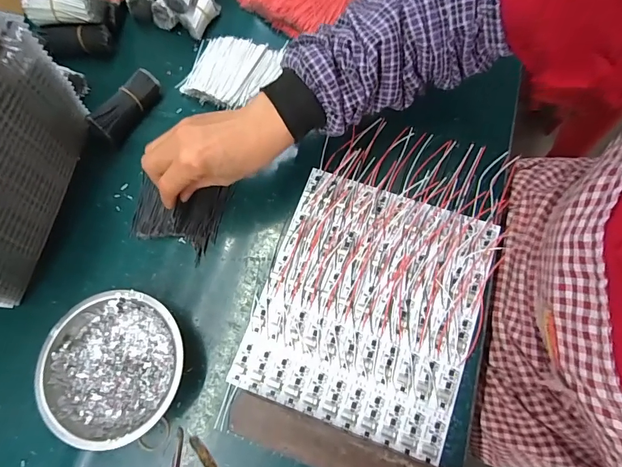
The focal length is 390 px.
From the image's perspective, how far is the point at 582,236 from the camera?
0.260m

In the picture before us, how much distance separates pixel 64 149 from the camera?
40.9 centimetres

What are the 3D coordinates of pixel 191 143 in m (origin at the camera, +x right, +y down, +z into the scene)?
(-0.098, -0.074, 0.314)

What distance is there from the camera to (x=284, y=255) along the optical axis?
0.392 meters

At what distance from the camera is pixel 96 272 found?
15.62 inches

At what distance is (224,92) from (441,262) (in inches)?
11.78

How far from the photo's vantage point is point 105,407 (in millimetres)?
344

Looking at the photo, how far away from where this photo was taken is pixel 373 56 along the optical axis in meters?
0.315

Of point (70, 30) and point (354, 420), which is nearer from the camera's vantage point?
point (354, 420)

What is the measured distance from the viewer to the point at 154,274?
1.284 ft

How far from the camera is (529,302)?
16.88 inches

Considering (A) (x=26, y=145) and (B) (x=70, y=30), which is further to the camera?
(B) (x=70, y=30)

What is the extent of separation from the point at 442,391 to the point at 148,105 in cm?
44.3

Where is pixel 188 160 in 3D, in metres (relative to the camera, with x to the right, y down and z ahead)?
(-0.101, -0.060, 0.313)

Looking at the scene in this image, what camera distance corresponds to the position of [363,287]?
0.380 m

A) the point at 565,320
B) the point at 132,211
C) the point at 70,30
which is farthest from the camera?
the point at 70,30

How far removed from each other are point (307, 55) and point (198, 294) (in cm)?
24.5

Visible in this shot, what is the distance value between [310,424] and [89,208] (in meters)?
0.325

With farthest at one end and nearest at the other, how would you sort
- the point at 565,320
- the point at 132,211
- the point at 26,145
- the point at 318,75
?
the point at 132,211, the point at 26,145, the point at 318,75, the point at 565,320

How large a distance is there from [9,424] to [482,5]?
550mm

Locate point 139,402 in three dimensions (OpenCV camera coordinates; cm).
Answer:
(-15.6, 15.3, 34.4)

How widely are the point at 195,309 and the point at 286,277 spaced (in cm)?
9.7

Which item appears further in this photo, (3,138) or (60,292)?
(60,292)
